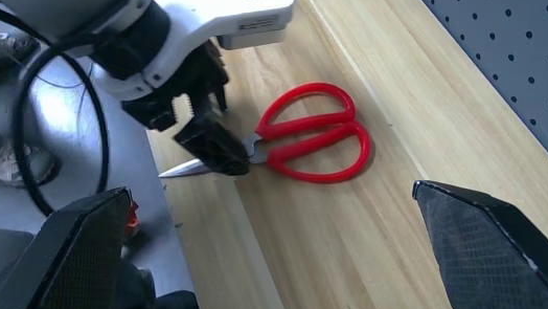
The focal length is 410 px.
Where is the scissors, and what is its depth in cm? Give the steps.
Location: (344, 126)
Edges: (257, 163), (354, 118)
Apparent size = √((354 − 257)² + (163 − 118)²) = 107 px
Actual size ≈ 8.7 cm
Distance from the camera = focal length × actual size / apparent size = 410 × 8.7 / 107 = 33.3 cm
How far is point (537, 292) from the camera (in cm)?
6.3
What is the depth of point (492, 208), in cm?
7.7
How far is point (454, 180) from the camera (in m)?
0.305
